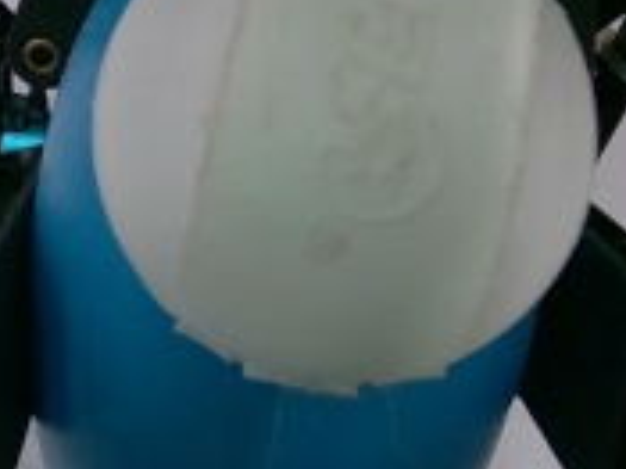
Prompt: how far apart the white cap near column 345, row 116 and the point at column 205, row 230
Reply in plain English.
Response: The distance is about 1.4 centimeters.

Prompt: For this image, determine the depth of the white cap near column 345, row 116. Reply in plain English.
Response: Maybe 6.0 centimeters.

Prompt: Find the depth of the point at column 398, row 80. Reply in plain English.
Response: 6.0 centimeters or so.

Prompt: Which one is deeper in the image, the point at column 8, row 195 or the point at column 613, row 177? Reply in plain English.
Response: The point at column 613, row 177, it's more distant.

